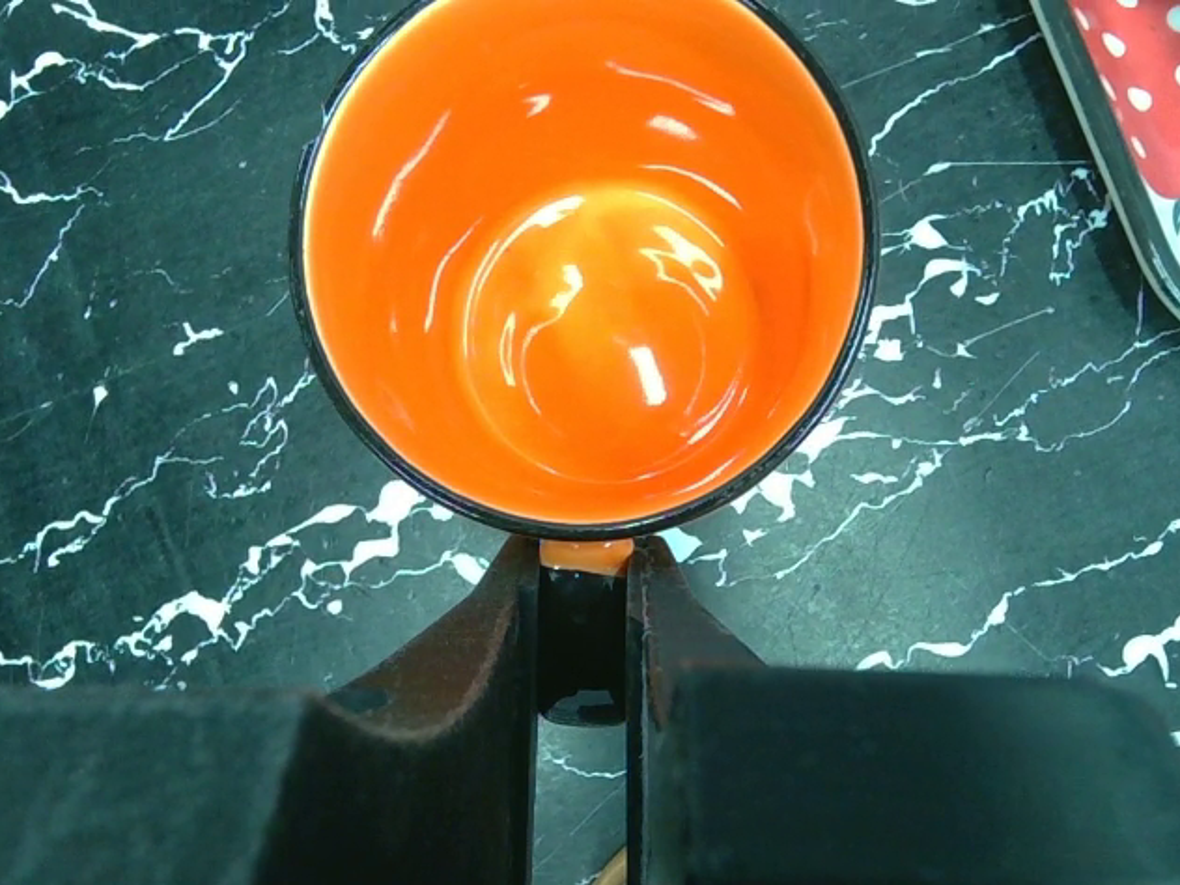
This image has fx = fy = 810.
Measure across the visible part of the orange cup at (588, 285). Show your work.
Physical size ≈ 8.4 cm
Edge pixels: (295, 285), (874, 285)
Apparent size = 874 − 295 = 579 px
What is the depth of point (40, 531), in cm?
24.3
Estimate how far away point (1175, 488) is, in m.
0.217
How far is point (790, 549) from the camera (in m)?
0.225
